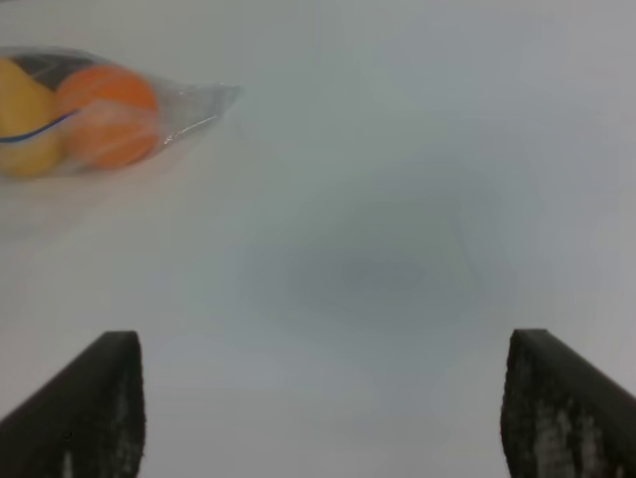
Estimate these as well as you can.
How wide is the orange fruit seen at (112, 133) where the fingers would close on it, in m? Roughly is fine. 0.06 metres.
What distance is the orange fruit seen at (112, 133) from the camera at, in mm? 512 millimetres.
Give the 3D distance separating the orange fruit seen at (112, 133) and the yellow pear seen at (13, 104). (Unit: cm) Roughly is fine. 7 centimetres.
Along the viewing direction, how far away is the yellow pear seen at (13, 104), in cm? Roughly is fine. 51 centimetres.
